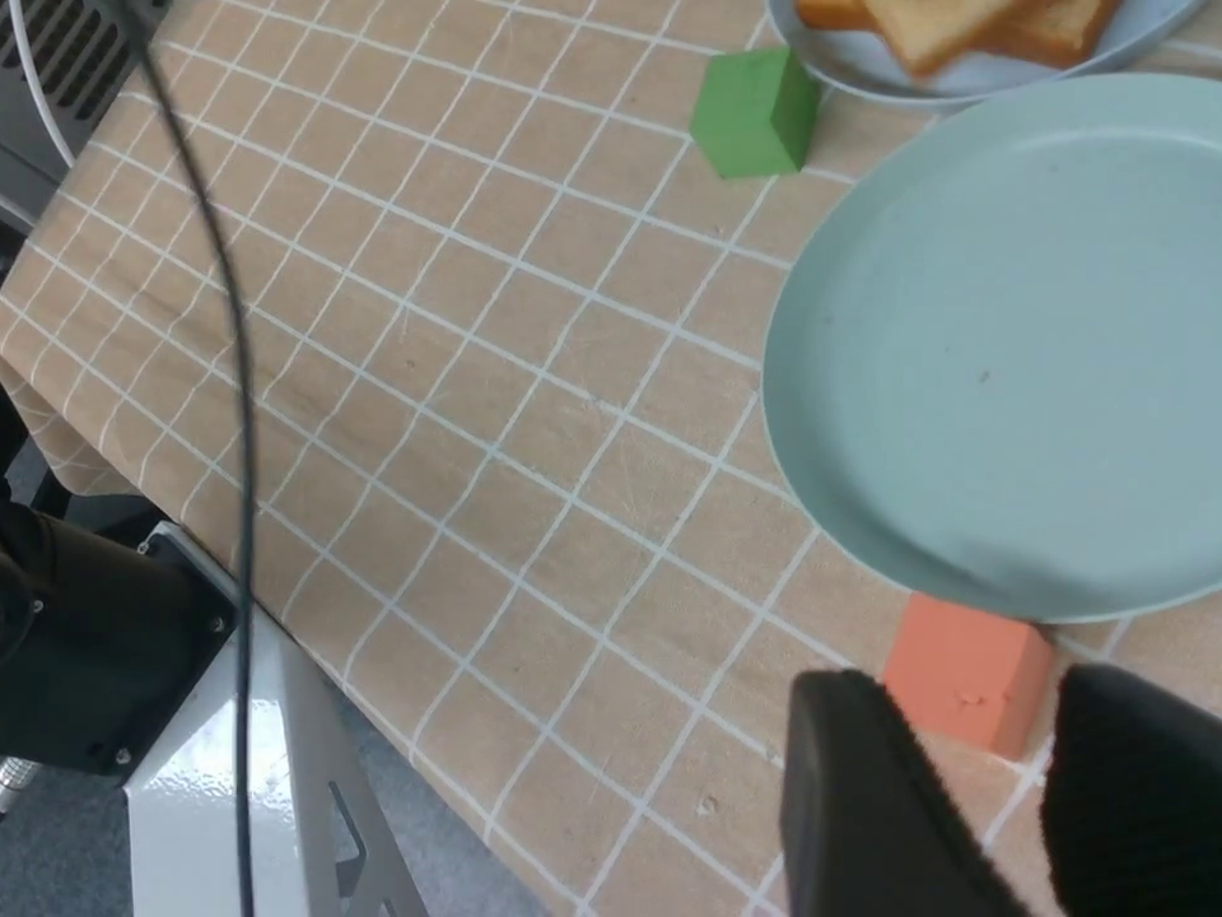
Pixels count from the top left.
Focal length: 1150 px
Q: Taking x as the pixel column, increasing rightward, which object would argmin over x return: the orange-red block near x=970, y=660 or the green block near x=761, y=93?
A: The green block
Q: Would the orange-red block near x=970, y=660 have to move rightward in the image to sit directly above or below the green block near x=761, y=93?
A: No
